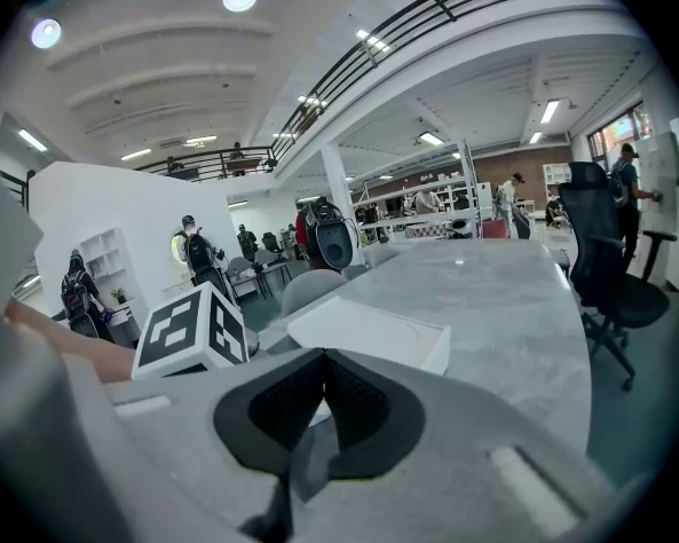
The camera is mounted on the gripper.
- pixel (379,317) to pixel (195,264) straight line (m): 2.61
- depth of pixel (298,116) (m): 3.27
- pixel (315,355) range from camera (m): 0.09
